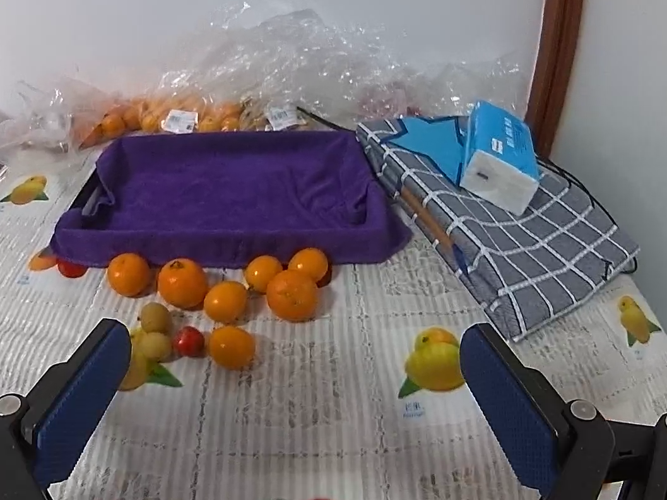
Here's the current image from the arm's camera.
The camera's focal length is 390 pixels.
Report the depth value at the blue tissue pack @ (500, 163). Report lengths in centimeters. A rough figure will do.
Roughly 38 cm.

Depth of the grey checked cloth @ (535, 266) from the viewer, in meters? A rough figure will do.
The depth is 0.32 m.

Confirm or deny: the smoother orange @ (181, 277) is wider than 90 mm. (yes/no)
no

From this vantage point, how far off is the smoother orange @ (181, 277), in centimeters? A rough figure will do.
Roughly 30 cm.

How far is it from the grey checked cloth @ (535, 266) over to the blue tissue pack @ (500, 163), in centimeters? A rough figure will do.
They're about 12 cm apart.

